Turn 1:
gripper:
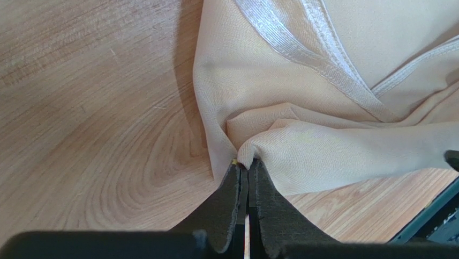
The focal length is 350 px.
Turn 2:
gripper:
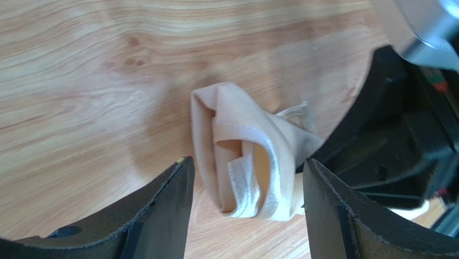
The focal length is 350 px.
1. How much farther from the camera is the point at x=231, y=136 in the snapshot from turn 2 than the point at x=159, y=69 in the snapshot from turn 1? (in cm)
4.8 cm.
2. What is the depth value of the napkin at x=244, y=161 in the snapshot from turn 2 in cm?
Roughly 18.4 cm.
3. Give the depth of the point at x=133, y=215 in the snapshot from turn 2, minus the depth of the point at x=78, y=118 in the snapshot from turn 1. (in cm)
-3.9 cm.
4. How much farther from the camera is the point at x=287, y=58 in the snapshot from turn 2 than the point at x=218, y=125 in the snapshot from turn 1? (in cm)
10.3 cm.
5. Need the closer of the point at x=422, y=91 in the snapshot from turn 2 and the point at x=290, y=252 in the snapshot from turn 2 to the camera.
The point at x=422, y=91 in the snapshot from turn 2.
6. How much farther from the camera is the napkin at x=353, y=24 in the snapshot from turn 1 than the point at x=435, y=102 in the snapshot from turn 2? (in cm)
2.4 cm.
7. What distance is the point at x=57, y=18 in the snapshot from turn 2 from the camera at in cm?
Roughly 16.6 cm.
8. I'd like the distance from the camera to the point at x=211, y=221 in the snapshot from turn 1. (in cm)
Roughly 8.3 cm.
